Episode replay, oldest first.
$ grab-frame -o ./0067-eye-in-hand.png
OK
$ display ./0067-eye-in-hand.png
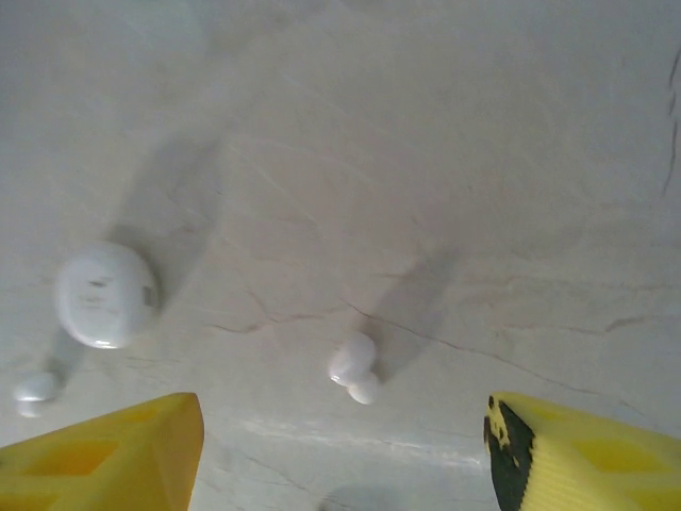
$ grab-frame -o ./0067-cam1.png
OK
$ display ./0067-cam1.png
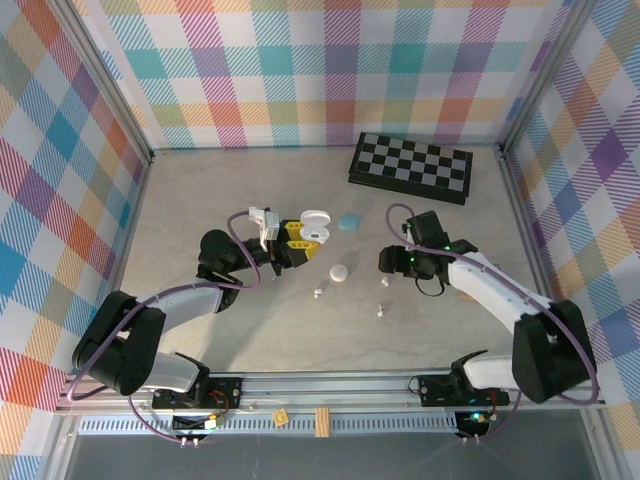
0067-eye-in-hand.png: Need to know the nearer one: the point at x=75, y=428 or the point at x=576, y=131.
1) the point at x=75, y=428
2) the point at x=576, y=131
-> 1
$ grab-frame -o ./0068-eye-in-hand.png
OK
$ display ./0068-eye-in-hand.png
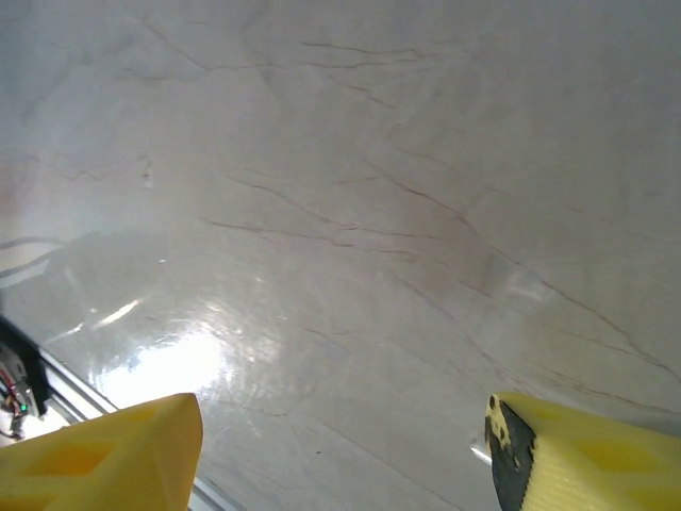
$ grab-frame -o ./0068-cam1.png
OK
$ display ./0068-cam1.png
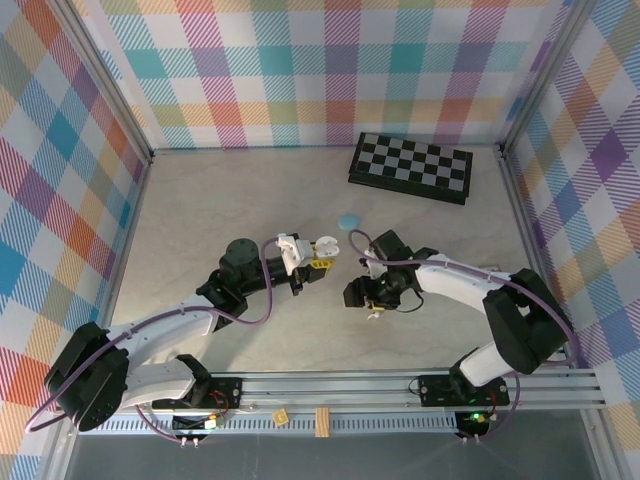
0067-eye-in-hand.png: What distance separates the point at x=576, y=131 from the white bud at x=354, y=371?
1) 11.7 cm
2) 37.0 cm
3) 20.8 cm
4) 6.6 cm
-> 1
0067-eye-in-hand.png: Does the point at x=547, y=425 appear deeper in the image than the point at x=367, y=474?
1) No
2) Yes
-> 1
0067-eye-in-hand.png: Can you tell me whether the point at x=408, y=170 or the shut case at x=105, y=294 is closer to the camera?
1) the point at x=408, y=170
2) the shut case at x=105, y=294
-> 1
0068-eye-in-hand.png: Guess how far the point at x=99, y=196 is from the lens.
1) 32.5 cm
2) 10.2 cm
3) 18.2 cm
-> 3
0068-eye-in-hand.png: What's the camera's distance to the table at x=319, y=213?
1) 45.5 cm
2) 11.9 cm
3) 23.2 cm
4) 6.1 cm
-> 2
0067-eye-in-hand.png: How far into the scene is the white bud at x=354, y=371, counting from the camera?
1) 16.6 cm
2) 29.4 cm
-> 1
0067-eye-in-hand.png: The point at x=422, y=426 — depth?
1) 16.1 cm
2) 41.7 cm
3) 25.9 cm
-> 1
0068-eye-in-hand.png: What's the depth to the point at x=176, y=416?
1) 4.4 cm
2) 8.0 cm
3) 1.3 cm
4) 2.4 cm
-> 2
